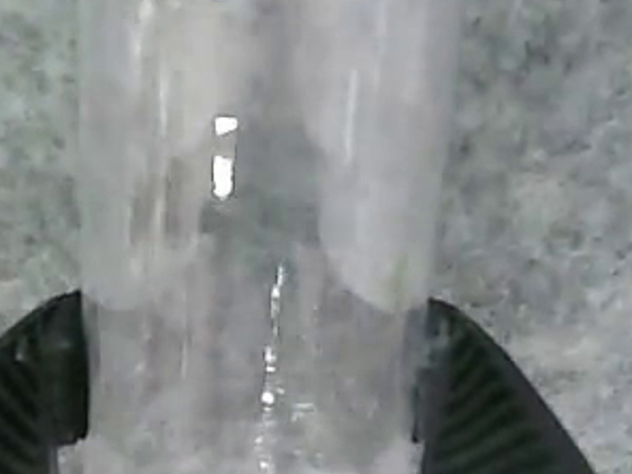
The estimated depth of the spot at <39, 470> from the camera is 0.10 m.
Of the spot at <611, 60> and the spot at <470, 376>, the shallower in depth is the spot at <470, 376>.
The spot at <509, 88> appears at a camera distance of 0.14 m.
The camera is separated from the spot at <195, 178> by 0.12 m.
The depth at the spot at <229, 265> is 0.13 m.
In this image, the depth of the spot at <103, 88> is roughly 0.12 m.
The 3D distance between the spot at <509, 88> and the spot at <470, 376> comes to 0.04 m.
The spot at <611, 60> lies at a distance from the spot at <103, 88> of about 0.07 m.
